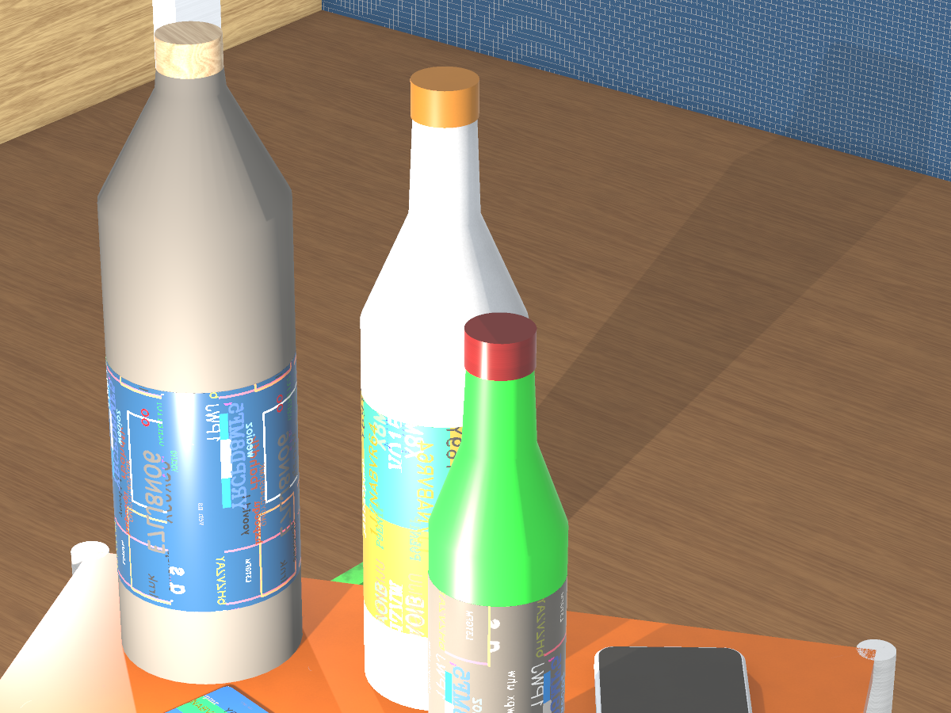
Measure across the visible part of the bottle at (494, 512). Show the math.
Actual size ≈ 5.6 cm
Opposite edges: (432, 512), (563, 512)
Size in pixels = 563 − 432 = 131 px
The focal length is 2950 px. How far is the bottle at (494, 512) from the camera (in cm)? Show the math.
Distance from the camera = focal length × actual size ÷ size in pixels = 2950 × 5.6 ÷ 131 = 126.1 cm
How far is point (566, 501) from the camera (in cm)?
402.8
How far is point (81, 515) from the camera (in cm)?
398.5
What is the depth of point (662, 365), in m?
4.400
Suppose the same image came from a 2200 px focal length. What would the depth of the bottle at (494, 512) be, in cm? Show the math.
Distance from the camera = focal length × actual size ÷ size in pixels = 2200 × 5.6 ÷ 131 = 94.0 cm
